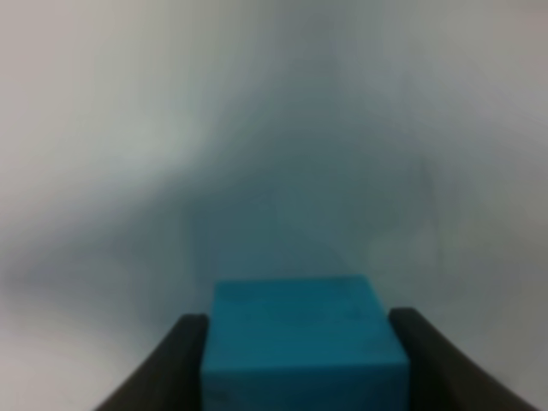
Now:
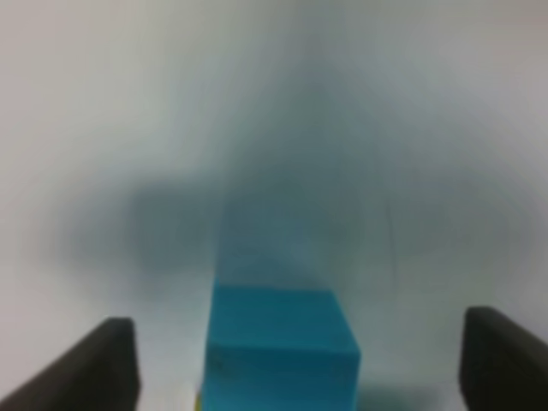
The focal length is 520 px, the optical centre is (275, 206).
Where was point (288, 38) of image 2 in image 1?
out of view
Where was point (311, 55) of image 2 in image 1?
out of view
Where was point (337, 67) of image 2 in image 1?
out of view
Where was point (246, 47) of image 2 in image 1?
out of view
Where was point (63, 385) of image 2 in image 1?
on the gripper
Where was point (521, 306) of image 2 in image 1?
out of view
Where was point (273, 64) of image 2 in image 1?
out of view
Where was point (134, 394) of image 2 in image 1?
on the gripper
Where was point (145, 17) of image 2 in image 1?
out of view
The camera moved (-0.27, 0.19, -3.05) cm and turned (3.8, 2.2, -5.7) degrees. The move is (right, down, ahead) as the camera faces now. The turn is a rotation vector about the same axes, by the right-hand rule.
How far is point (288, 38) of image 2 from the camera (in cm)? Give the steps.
In image 1: out of view, so can't triangulate
Depth ≈ 14.1 cm
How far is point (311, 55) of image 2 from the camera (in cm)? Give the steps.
In image 1: out of view, so can't triangulate
Depth ≈ 14.2 cm
